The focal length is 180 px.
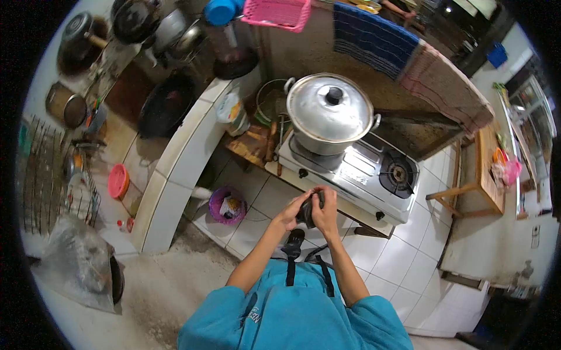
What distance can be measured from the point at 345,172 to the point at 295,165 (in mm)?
224

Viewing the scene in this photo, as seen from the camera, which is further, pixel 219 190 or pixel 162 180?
pixel 219 190

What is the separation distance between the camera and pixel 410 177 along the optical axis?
74.2 centimetres

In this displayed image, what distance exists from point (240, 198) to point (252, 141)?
22.56 inches

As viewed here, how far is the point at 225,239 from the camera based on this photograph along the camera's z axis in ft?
4.367

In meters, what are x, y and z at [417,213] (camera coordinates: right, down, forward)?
(1.184, 0.338, 1.337)

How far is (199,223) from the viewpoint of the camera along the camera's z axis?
1334 millimetres

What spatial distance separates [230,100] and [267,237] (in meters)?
0.608

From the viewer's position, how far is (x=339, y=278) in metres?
0.408

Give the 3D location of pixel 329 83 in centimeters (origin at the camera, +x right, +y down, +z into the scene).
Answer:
(14.4, -34.1, 57.8)

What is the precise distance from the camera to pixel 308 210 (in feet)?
1.517

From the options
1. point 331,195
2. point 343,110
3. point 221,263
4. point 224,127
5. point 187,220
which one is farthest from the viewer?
point 187,220

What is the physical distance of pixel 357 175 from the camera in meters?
0.751

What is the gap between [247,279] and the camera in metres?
0.412

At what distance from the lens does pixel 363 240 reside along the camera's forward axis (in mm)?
1299

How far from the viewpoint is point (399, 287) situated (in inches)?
45.87

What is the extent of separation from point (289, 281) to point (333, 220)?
0.700 feet

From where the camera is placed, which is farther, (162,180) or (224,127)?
(224,127)

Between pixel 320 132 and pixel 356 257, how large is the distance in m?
1.143

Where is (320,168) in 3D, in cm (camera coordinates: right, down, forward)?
(15.1, -4.2, 89.1)

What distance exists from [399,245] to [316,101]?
1409 mm

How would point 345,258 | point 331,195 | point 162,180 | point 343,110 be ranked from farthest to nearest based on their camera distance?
point 162,180, point 343,110, point 331,195, point 345,258

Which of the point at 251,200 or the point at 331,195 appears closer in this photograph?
the point at 331,195
